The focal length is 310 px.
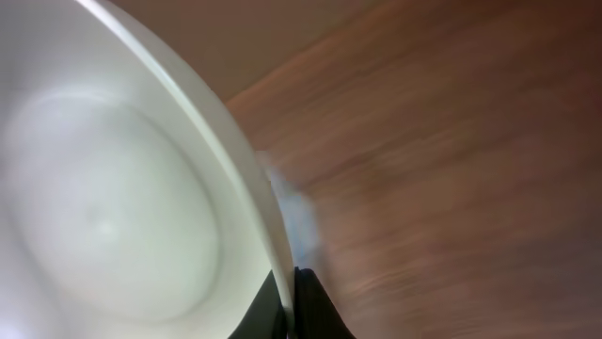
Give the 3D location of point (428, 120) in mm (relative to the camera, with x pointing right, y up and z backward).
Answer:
(168, 62, -393)

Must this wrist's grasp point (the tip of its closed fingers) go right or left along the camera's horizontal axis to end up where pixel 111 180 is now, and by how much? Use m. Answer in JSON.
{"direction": "left", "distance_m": 0.080}

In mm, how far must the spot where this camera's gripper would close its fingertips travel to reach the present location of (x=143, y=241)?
82

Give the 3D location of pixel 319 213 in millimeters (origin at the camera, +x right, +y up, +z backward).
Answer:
(29, -62, -424)

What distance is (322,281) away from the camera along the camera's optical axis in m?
0.394

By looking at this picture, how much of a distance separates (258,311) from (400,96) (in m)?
0.408

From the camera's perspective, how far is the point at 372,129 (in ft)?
1.395

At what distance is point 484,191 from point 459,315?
13.6 centimetres

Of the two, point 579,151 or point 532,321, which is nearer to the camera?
point 532,321

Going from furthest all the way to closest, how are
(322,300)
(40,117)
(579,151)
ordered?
(579,151), (40,117), (322,300)

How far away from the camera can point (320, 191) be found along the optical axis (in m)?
0.433

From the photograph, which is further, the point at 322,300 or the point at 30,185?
the point at 30,185

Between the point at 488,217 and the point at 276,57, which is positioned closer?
the point at 488,217

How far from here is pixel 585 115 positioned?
0.318m

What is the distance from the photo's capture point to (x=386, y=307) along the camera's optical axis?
35.1 centimetres

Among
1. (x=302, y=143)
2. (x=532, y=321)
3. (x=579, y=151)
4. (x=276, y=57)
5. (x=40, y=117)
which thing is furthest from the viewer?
(x=276, y=57)

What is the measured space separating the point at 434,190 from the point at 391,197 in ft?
0.165

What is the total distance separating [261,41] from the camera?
510mm

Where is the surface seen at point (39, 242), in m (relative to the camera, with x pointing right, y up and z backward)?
(-0.120, -0.034, -0.140)

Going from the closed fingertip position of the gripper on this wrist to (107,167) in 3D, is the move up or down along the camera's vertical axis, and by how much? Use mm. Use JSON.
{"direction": "up", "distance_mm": 35}

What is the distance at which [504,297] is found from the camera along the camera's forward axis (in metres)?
0.304

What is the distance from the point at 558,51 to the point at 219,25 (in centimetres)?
44.7

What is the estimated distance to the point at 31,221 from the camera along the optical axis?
13.8 centimetres

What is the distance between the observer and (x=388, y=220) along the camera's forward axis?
379 millimetres

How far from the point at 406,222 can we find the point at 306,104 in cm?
24.0

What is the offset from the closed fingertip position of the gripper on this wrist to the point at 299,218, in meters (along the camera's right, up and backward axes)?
(0.002, -0.037, -0.339)

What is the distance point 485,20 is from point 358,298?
15.45 inches
